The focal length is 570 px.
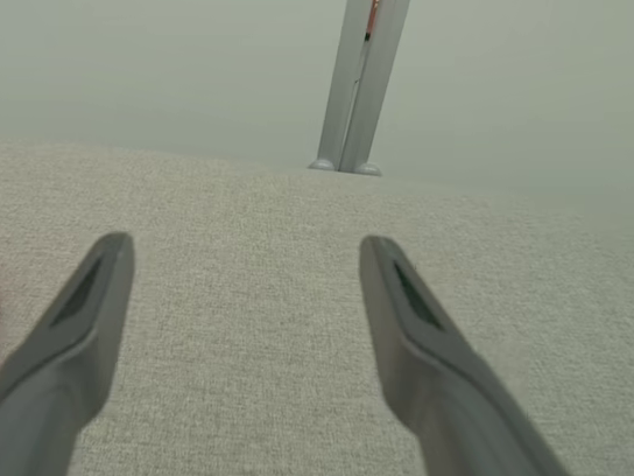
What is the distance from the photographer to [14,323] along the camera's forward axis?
25.2 centimetres

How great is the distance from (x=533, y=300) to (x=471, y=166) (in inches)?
20.80

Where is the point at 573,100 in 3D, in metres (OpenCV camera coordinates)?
(0.341, -0.185, 0.817)

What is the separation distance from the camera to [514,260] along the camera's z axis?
1.265 ft

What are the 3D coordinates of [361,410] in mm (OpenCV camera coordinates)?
(19, 74, 253)

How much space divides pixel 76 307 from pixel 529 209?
44.2 cm

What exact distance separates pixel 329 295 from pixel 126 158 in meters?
0.218

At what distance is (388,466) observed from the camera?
233 mm

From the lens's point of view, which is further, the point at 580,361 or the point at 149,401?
the point at 580,361

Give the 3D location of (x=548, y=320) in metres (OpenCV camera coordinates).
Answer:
(0.125, 0.045, 0.336)

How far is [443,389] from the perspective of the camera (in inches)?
3.01

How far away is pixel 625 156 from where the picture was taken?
873 mm

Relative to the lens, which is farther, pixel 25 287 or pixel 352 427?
pixel 25 287

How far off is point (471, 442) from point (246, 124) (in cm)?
72.9

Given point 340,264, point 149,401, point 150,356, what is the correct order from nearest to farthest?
point 149,401 < point 150,356 < point 340,264

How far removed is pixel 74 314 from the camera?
8.3 centimetres

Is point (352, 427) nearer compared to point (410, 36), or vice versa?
point (352, 427)

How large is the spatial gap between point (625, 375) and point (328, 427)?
0.161 metres

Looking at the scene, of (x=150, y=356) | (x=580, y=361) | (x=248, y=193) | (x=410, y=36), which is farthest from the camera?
(x=410, y=36)

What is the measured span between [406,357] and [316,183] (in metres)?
0.364

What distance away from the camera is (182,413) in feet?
0.762

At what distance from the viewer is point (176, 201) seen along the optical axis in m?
0.375

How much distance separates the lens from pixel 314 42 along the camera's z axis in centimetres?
72.4
